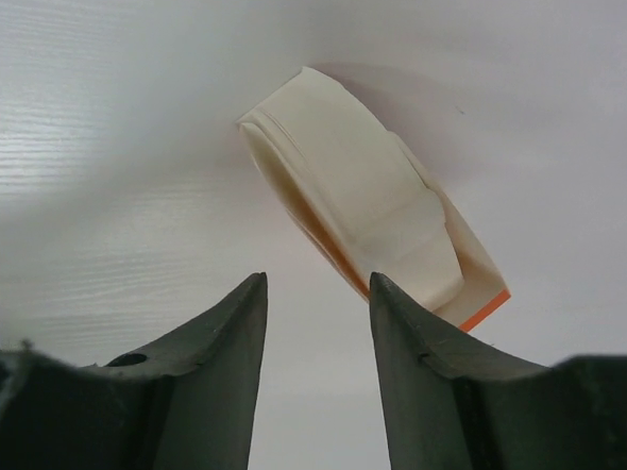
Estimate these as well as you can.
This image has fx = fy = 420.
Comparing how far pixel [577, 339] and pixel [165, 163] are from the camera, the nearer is pixel [165, 163].
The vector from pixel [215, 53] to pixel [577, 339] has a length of 48.0 centimeters.
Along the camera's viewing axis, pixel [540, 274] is 40.3 centimeters out.
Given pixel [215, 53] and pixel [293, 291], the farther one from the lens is pixel [293, 291].
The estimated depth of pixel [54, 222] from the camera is 25.3 centimeters.
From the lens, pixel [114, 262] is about 27.3 centimeters away.
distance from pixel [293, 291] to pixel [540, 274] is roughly 25.2 centimeters
